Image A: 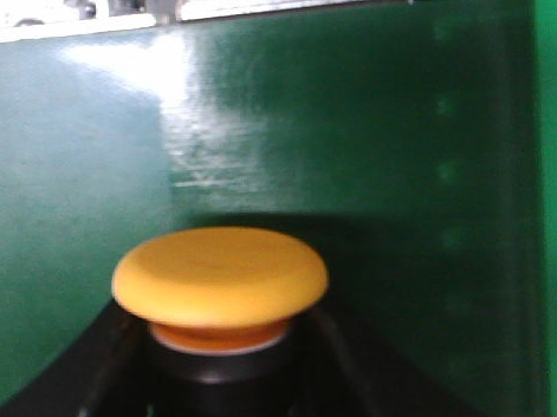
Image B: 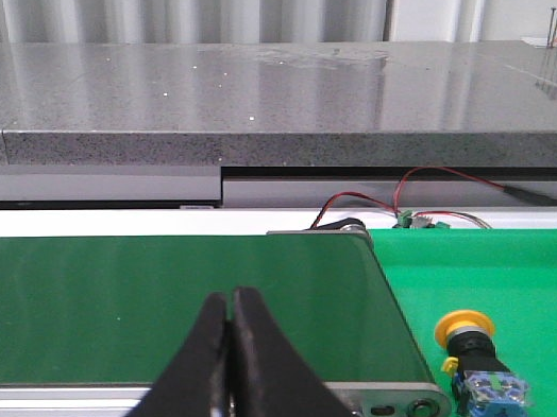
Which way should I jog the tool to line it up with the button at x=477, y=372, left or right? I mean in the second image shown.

right

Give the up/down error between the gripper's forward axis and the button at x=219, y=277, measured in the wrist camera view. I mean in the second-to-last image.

22mm up

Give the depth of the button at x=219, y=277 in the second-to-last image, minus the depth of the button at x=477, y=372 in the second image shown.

-230mm

